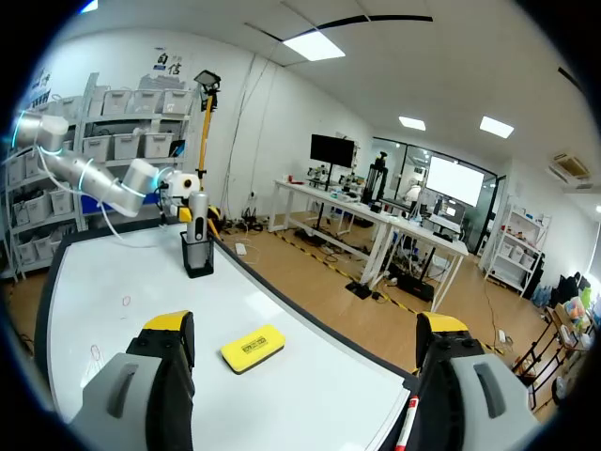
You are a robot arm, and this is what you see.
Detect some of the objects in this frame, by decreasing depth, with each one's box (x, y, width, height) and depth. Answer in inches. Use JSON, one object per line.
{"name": "black monitor", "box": [310, 134, 44, 33], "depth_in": 92.5}
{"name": "white projection screen", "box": [426, 156, 58, 51], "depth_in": 57.8}
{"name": "white storage bin", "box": [144, 133, 29, 25], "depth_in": 49.4}
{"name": "white storage bin", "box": [162, 89, 31, 26], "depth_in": 46.6}
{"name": "yellow whiteboard eraser", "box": [221, 325, 64, 49], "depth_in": 9.9}

